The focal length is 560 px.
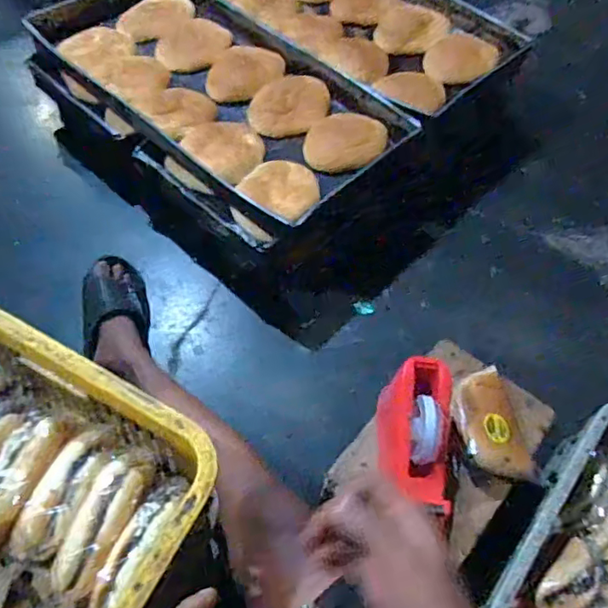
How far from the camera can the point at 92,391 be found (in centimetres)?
51.2

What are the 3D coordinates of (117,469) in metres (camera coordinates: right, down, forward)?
(-0.173, 0.154, 0.513)

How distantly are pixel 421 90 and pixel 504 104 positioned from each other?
0.533 feet

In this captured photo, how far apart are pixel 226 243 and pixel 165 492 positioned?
1.916 ft

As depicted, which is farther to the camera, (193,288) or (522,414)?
(193,288)

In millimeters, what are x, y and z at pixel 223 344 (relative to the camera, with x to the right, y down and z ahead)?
(-145, 72, 1000)

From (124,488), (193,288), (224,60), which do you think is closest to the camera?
(124,488)

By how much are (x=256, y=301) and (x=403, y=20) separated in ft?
2.449

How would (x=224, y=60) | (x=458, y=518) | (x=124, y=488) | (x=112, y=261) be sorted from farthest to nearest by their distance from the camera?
(x=224, y=60)
(x=112, y=261)
(x=458, y=518)
(x=124, y=488)

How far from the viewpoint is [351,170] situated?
1.036 meters

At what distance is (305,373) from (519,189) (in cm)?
55.6

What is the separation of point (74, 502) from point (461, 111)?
3.212ft

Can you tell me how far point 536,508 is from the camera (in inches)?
29.62

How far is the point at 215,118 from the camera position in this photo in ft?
3.602

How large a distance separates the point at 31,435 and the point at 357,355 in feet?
1.961

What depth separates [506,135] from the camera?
115.2cm

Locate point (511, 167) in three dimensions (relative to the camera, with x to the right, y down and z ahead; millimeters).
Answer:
(401, -267, 1135)

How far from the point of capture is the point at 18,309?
1247 mm

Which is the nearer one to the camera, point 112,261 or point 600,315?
point 112,261

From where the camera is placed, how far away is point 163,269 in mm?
1087

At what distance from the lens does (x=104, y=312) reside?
907 mm

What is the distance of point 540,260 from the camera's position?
113.2 cm

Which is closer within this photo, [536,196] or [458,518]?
[458,518]
